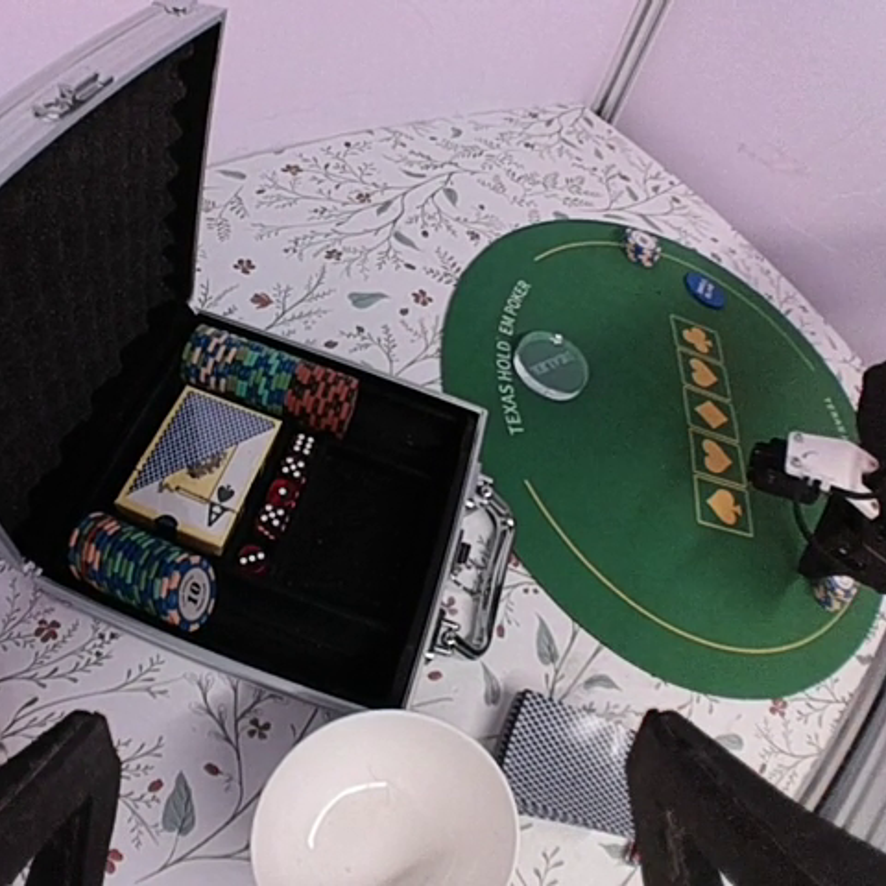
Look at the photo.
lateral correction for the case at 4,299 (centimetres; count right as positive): -13.4
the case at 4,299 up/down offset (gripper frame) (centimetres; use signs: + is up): +4.6
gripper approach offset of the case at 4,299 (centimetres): 13.8
